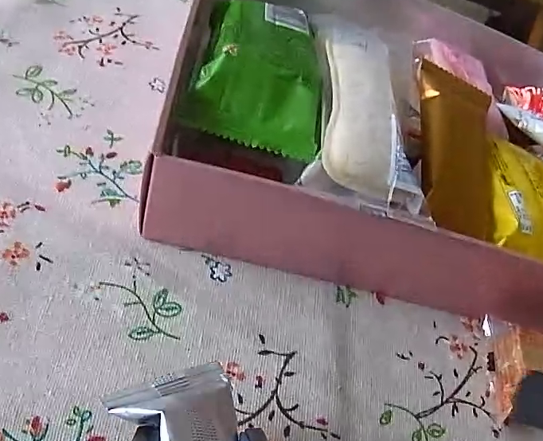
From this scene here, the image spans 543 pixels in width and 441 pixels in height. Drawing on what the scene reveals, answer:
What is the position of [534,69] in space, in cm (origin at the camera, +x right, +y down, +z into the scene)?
(17.2, -10.2, 35.3)

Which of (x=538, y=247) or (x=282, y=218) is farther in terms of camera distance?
(x=538, y=247)

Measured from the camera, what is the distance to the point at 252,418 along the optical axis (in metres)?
0.18

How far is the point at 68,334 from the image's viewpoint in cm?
18.4

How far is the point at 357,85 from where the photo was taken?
8.92 inches

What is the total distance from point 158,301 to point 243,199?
0.150 ft

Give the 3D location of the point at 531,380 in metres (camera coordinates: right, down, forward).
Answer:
(0.092, 0.052, 0.189)

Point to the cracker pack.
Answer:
[533, 357]

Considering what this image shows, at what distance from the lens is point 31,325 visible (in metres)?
0.18

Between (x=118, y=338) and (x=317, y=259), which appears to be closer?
(x=118, y=338)

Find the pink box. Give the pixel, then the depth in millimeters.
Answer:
[363,258], 218 millimeters

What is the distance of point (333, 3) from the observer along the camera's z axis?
33.5cm

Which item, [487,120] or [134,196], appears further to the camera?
[487,120]

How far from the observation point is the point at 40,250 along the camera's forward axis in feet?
0.66

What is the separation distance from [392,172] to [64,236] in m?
0.12

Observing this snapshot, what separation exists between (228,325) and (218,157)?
0.06 m

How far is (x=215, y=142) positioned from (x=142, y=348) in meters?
0.08

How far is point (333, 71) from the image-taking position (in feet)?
0.77

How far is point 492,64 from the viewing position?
353 mm
